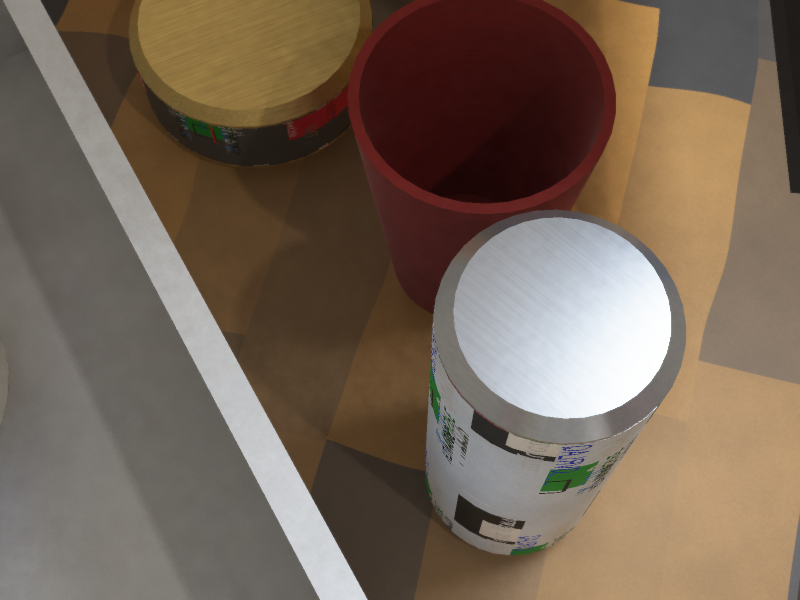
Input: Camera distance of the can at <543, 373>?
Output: The can at <543, 373> sits 22.1 cm from the camera.
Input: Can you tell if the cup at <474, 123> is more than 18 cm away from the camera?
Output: Yes
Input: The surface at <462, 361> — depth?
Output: The range from the camera to the surface at <462, 361> is 22.3 cm.
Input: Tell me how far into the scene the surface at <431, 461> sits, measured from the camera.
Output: The distance between the camera and the surface at <431, 461> comes out to 30.4 cm.
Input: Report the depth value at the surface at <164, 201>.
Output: The image puts the surface at <164, 201> at a depth of 38.9 cm.
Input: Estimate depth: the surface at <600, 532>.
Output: From the viewpoint of this photo, the surface at <600, 532> is 34.2 cm away.
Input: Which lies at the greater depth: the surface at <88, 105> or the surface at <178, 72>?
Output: Given the surface at <88, 105> and the surface at <178, 72>, the farther one from the lens is the surface at <178, 72>.
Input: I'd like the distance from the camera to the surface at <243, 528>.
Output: Relative to the camera, the surface at <243, 528> sits at a depth of 34.0 cm.
